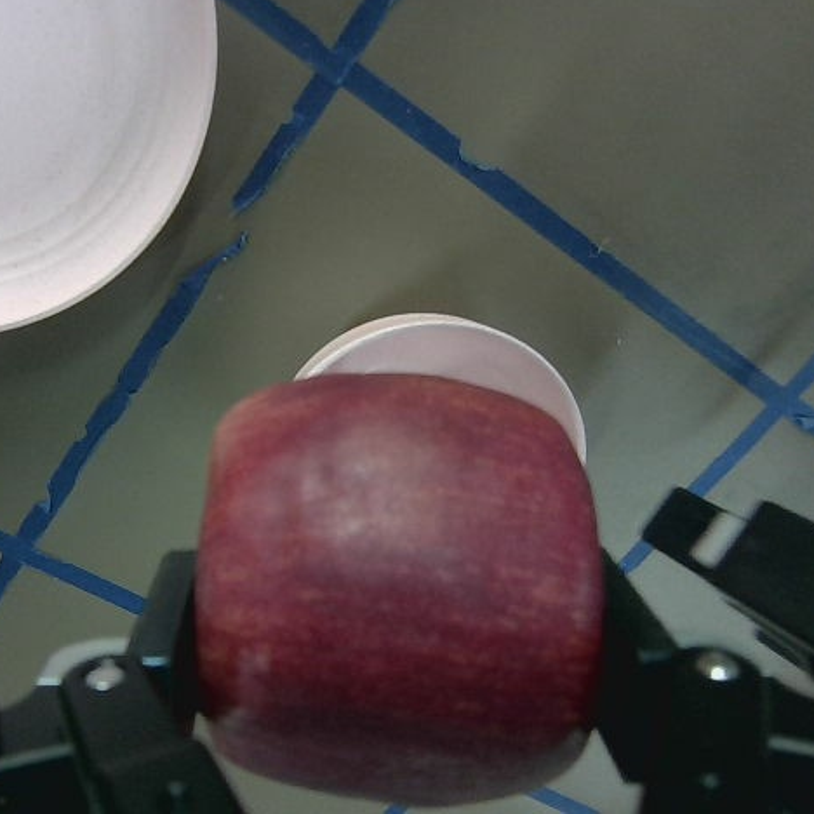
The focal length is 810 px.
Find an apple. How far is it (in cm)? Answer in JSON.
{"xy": [400, 588], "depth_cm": 11.8}
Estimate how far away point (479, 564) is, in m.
0.120
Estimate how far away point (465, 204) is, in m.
0.311
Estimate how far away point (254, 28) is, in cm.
28.0
